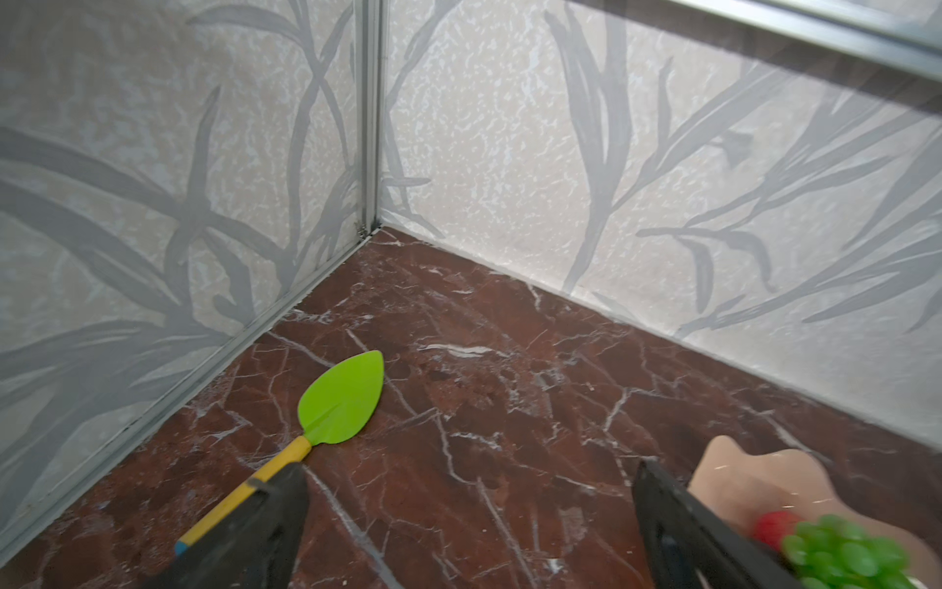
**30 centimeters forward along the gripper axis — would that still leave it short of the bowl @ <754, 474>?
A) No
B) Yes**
A)

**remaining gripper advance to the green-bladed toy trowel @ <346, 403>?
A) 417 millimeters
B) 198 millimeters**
B)

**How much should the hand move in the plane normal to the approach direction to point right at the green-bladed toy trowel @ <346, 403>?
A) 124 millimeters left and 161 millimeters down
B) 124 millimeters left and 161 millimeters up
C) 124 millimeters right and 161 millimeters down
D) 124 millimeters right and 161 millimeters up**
A)

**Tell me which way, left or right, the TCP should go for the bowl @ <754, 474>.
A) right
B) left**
A)

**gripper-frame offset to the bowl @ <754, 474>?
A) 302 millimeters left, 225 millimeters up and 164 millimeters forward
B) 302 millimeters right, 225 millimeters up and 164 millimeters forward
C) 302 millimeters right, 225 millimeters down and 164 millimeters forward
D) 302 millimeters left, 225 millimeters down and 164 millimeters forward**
C)

